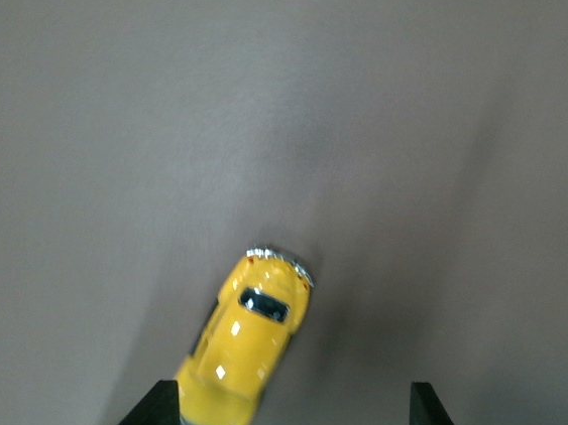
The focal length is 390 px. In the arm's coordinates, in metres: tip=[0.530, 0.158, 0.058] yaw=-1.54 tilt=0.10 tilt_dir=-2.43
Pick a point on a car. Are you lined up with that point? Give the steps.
Car: at (244, 340)
Where the gripper would land: (296, 338)
Gap right in the picture: about -0.023 m
Gap up in the picture: about 0.015 m
Picture right, in the arm's axes = (cos(yaw), sin(yaw)) = (cos(-1.54), sin(-1.54)) = (0.031, -1.000)
Picture up, in the arm's axes = (-sin(yaw), cos(yaw)) = (1.000, 0.031)
Move = gap right * picture right + gap up * picture up = -0.023 * (0.031, -1.000) + 0.015 * (1.000, 0.031) = (0.014, 0.023) m
Target = tip + move = (0.530, 0.158) + (0.014, 0.023) = (0.544, 0.181) m
Distance to move = sqrt(0.014^2 + 0.023^2) = 0.027 m
Lined up (within 0.02 m)? 0.027 >= 0.02, so no
